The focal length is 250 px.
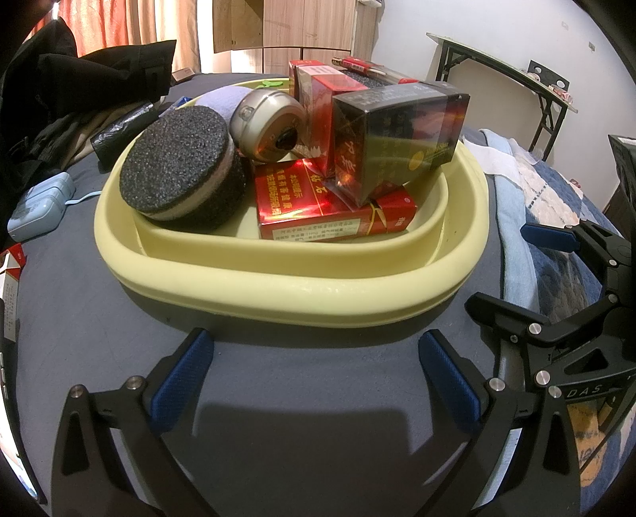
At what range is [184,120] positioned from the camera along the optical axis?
0.338ft

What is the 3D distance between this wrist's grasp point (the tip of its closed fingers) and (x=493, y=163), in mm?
216

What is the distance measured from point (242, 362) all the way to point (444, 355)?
0.093m

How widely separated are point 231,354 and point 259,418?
35mm

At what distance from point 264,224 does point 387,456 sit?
12.6cm

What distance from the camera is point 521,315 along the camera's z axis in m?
0.087

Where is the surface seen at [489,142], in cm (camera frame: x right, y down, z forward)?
(19.7, -13.5, 19.9)

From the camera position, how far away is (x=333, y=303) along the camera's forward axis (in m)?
0.073

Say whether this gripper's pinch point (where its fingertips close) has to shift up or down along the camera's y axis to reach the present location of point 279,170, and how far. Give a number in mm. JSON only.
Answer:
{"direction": "up", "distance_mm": 85}

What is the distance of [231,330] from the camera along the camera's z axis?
118 millimetres

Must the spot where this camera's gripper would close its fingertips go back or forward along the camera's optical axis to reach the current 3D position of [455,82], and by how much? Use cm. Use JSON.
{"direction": "forward", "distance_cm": 108.8}

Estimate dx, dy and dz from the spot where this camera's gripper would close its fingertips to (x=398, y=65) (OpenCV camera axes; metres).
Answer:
(0.645, -1.555, 1.222)

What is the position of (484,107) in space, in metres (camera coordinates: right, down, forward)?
(1.268, -1.163, 1.225)

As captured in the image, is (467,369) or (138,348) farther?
(138,348)

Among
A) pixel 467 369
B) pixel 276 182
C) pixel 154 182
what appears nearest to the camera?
pixel 467 369

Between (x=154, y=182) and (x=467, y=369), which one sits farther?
(x=154, y=182)

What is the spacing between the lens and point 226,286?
7.4cm

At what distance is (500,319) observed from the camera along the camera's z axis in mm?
97

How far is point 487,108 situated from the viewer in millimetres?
1216

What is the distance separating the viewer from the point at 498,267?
0.423ft

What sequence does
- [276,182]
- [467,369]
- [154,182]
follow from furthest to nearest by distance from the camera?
1. [276,182]
2. [154,182]
3. [467,369]

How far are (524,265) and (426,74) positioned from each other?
6.541ft

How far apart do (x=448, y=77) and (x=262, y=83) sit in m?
1.882

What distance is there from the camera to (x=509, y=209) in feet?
0.451

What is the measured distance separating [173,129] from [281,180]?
0.228ft

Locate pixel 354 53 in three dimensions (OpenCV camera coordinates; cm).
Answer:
(25.8, -137.6, 115.6)
